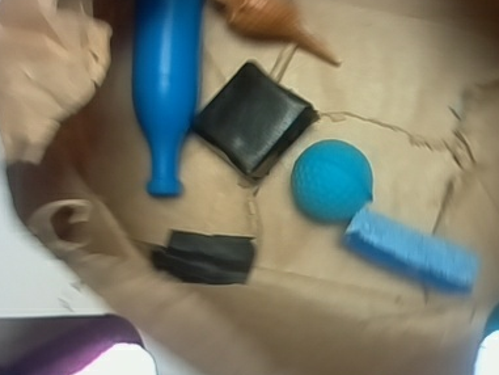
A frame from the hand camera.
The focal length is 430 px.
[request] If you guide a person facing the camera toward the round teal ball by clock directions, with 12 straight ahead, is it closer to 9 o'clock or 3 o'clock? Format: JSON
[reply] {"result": "9 o'clock"}
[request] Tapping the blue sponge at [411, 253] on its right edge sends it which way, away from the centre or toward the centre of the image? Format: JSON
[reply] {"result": "toward the centre"}
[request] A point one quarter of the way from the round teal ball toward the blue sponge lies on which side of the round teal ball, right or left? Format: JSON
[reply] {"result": "right"}
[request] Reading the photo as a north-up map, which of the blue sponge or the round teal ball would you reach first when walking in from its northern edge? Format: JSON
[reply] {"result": "the round teal ball"}
